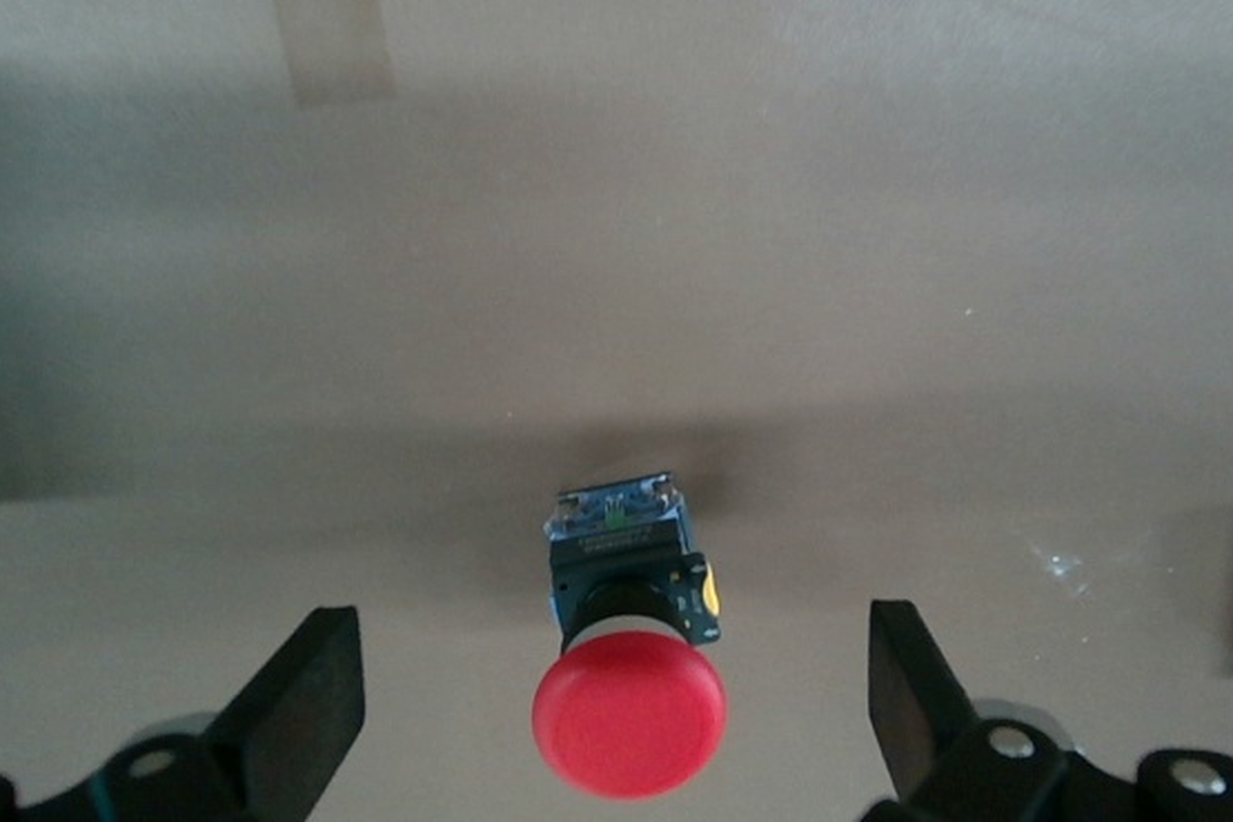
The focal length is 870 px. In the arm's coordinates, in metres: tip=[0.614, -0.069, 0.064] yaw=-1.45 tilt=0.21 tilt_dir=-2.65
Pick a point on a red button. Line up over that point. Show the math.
Red button: pixel (630, 709)
Going straight down, the gripper lands at: (615, 453)
Gap right in the image ≈ 0.001 m
Gap up in the image ≈ -0.018 m
Image right, in the arm's axes = (cos(yaw), sin(yaw)) = (cos(-1.45), sin(-1.45)) = (0.121, -0.993)
Image up, in the arm's axes = (-sin(yaw), cos(yaw)) = (0.993, 0.121)
Move = gap right × image right + gap up × image up = 0.001 × (0.121, -0.993) + (-0.018) × (0.993, 0.121) = (-0.018, -0.003) m
New position = tip + move = (0.614, -0.069) + (-0.018, -0.003) = (0.596, -0.072) m
Distance to move = √((-0.018)² + (-0.003)²) = 0.018 m
Lined up already (within 0.02 m)? 0.018 < 0.02, so yes
